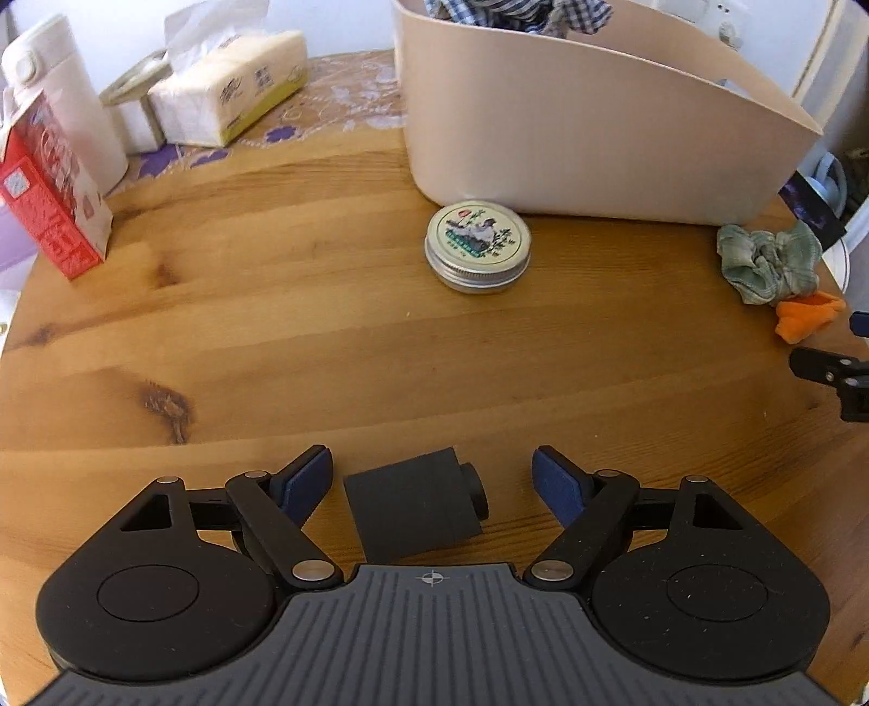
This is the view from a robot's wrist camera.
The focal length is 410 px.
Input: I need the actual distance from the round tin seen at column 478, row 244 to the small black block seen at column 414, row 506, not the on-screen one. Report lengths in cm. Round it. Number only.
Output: 13
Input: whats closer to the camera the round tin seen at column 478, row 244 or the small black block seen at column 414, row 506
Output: small black block
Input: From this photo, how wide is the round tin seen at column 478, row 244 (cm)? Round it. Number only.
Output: 5
